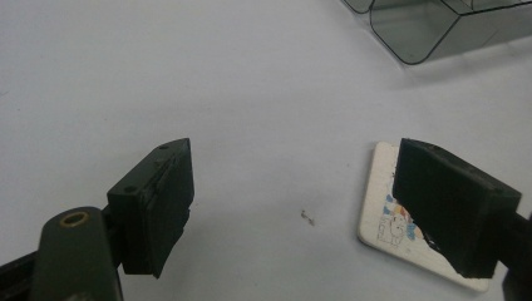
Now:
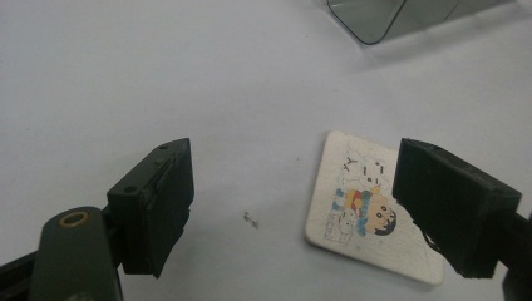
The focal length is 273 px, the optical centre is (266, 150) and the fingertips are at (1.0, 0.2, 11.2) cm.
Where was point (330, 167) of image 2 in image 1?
[380, 174]
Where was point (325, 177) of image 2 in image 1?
[376, 183]
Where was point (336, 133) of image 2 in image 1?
[384, 144]
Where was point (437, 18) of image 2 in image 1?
[473, 44]
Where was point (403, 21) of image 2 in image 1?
[444, 45]
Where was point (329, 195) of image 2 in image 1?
[380, 199]
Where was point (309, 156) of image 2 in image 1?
[358, 163]
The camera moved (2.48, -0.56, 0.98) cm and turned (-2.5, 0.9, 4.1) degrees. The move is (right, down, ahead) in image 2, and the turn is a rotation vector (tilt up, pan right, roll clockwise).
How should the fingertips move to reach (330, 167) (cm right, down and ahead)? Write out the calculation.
Match in image 1: (380, 174)
Lens distortion: small
Without the rotation = (380, 174) rotated by (2.5, -0.9, -4.1) degrees = (376, 154)
Disparity in x = 376 − 330 = 46 px
Pixels from centre = 376 − 266 = 110 px
Depth = (focal length × move right − pixels from centre × move ahead) ÷ disparity = (273 × 2.48 − 110 × 0.98) ÷ 46 = (677.04 − 107.8) ÷ 46 = 569.24 ÷ 46 = 12.4 cm
Right of the camera = (x − centre x) × depth ÷ focal length = (330 − 266) × 12.4 ÷ 273 = 2.9 cm
Down from the camera = (y − centre y) × depth ÷ focal length = (167 − 150) × 12.4 ÷ 273 = 0.8 cm
From the fingertips = (right, down, depth) − fingertips = (2.9, 0.8, 12.4) − (1.0, 0.2, 11.2) = (1.9, 0.6, 1.2) cm
Between the fingers? maybe
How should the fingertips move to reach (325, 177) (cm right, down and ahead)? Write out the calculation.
Match in image 1: (376, 183)
Lens distortion: small
Without the rotation = (376, 183) rotated by (2.5, -0.9, -4.1) degrees = (372, 163)
Disparity in x = 372 − 325 = 47 px
Pixels from centre = 372 − 266 = 106 px
Depth = (focal length × move right − pixels from centre × move ahead) ÷ disparity = (273 × 2.48 − 106 × 0.98) ÷ 47 = (677.04 − 103.88) ÷ 47 = 573.16 ÷ 47 = 12.2 cm
Right of the camera = (x − centre x) × depth ÷ focal length = (325 − 266) × 12.2 ÷ 273 = 2.6 cm
Down from the camera = (y − centre y) × depth ÷ focal length = (177 − 150) × 12.2 ÷ 273 = 1.2 cm
From the fingertips = (right, down, depth) − fingertips = (2.6, 1.2, 12.2) − (1.0, 0.2, 11.2) = (1.6, 1.0, 1.0) cm
Between the fingers? maybe
